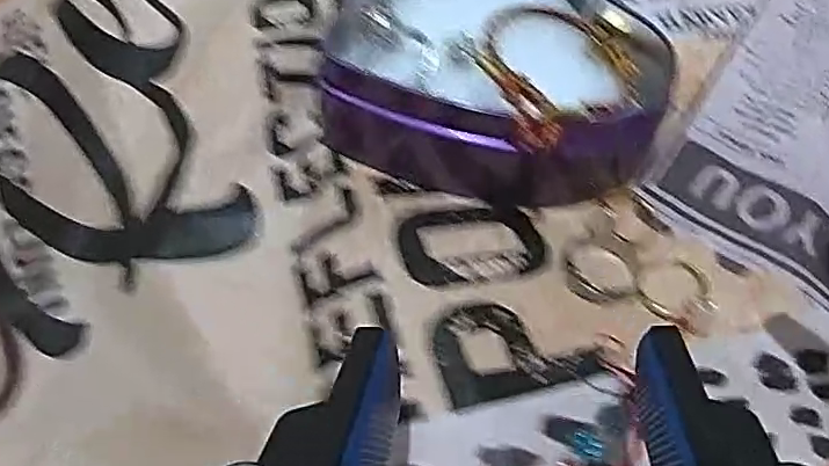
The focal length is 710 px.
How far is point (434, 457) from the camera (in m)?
0.143
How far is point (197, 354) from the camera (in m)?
0.166
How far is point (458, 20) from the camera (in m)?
0.215
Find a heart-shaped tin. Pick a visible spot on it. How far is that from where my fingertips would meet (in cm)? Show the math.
Where the fingertips would meet: pixel (518, 354), depth ≈ 13.1 cm
Heart-shaped tin: pixel (386, 125), depth ≈ 18.6 cm
Forward = object depth - fingertip depth = 18.6 - 13.1 = 5.5 cm
Right of the fingertips ≈ -3.5 cm
Down from the fingertips ≈ -4.6 cm
Total distance = √(forward² + right² + down²) = √(5.5² + (-3.5)² + (-4.6)²) = 8.0 cm
